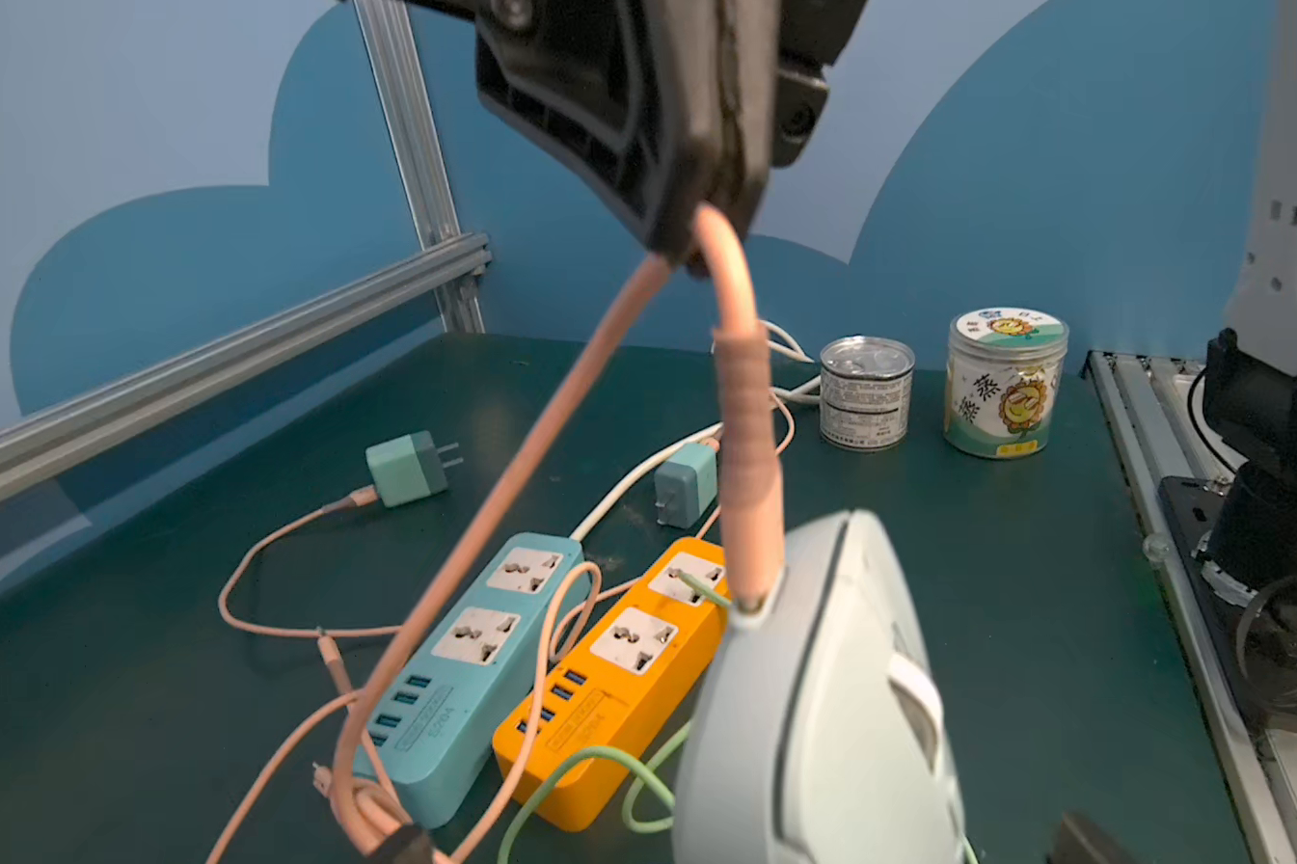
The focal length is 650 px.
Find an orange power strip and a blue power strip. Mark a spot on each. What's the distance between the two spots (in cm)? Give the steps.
Orange power strip: pixel (619, 686), depth ≈ 29.1 cm
Blue power strip: pixel (469, 665), depth ≈ 30.4 cm
Gap in the image plane ≈ 7.3 cm
Depth gap = 30.4 − 29.1 = 1.3 cm
Distance = √(gap in the image plane² + depth gap²) = √(7.3² + 1.3²) = 7.4 cm
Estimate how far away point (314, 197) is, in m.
0.593
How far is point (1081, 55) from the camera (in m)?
0.524
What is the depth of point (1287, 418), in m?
0.280
